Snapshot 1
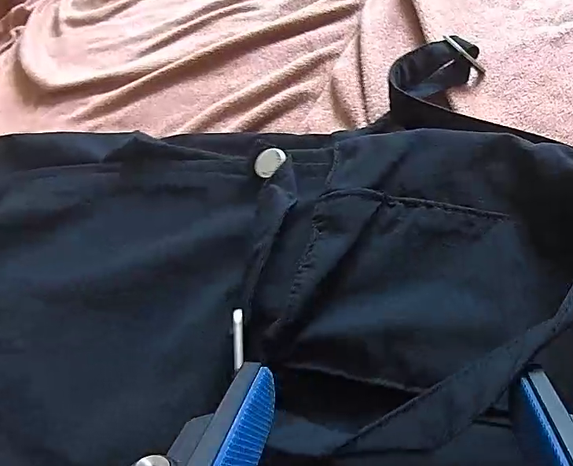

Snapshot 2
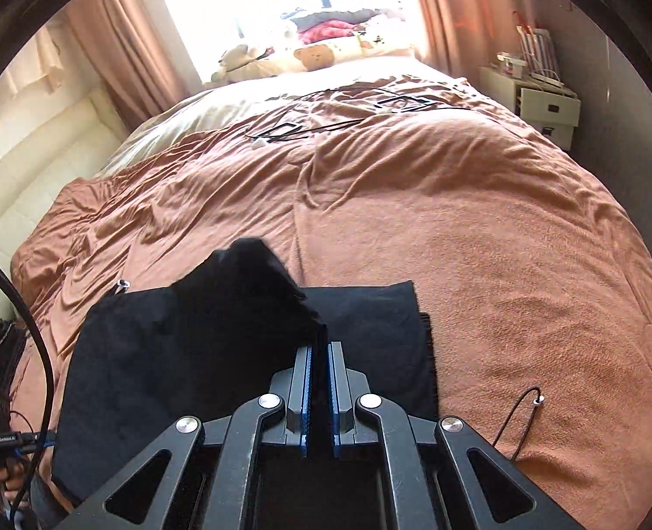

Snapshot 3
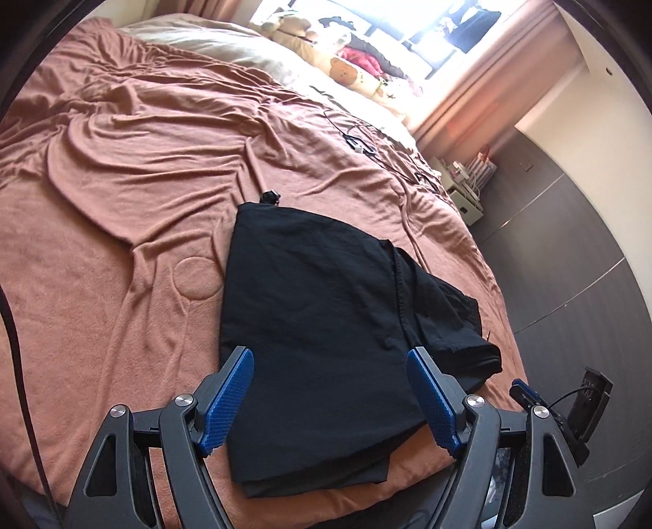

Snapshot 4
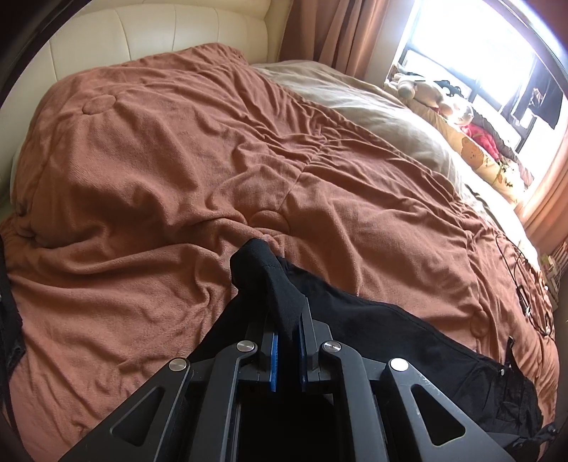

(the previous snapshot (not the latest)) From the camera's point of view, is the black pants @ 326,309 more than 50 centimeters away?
No

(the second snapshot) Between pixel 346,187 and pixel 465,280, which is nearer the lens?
Pixel 465,280

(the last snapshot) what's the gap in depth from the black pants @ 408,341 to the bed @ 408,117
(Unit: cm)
~41.9 centimeters

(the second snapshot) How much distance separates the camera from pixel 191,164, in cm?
~58.1 centimeters

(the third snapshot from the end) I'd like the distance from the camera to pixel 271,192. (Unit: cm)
~37.6 centimeters

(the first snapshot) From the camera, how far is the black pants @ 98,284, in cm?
~17.3 centimeters

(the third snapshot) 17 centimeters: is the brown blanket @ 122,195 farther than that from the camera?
Yes

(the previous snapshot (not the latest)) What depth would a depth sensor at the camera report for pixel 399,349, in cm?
~30.3 centimeters

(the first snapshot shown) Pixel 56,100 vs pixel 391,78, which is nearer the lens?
Pixel 391,78

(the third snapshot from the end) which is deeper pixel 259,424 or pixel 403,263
Pixel 403,263

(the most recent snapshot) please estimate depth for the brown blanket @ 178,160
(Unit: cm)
~22.1 centimeters

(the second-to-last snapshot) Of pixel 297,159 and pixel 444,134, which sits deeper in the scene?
Pixel 444,134

